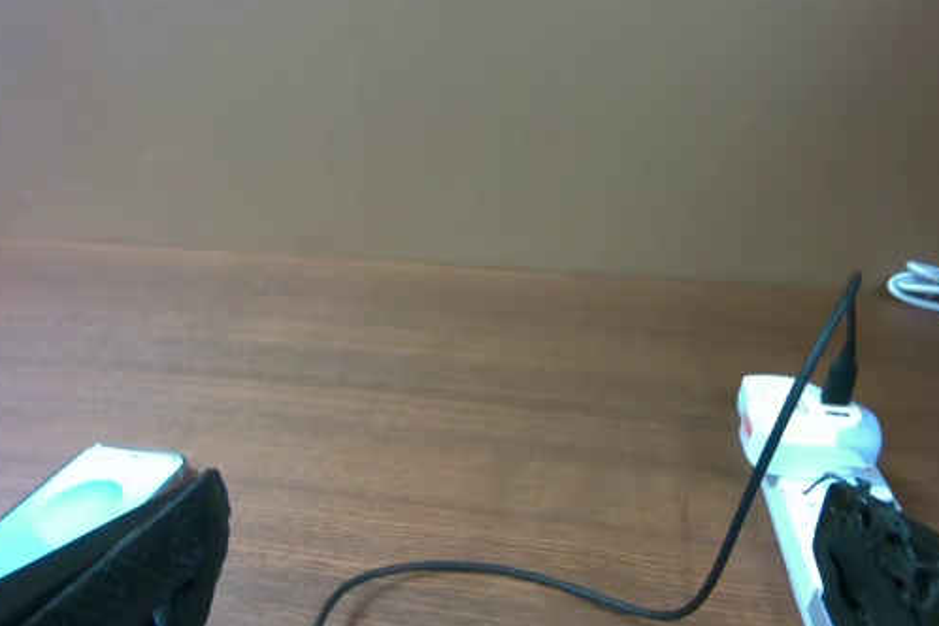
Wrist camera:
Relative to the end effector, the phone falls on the left.
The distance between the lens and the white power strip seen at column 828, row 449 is 32 cm.
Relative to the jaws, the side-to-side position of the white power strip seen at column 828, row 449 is 16 cm to the right.
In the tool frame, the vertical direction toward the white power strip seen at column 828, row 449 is down.
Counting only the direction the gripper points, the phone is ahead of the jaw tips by 19 cm.
